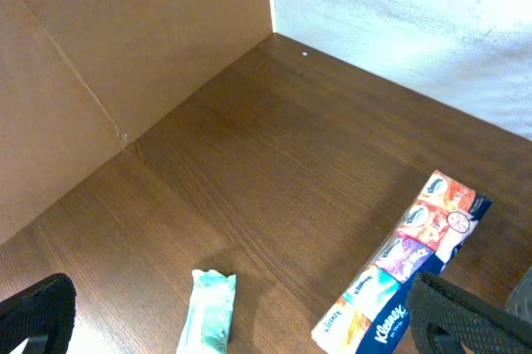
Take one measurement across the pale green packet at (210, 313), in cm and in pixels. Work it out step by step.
Real size: about 5.4 cm
Edges: (188, 310), (231, 317)
Apparent size = sqrt((231 - 188)^2 + (317 - 310)^2) = 44 px
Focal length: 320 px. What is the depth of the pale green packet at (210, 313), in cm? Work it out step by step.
Distance from the camera = focal length * real size / apparent size = 320 * 5.4 / 44 = 39.3 cm
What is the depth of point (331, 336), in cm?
33.9
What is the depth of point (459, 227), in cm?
37.4
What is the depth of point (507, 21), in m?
0.41
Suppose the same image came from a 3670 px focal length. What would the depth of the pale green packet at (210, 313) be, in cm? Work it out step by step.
Distance from the camera = focal length * real size / apparent size = 3670 * 5.4 / 44 = 450.4 cm
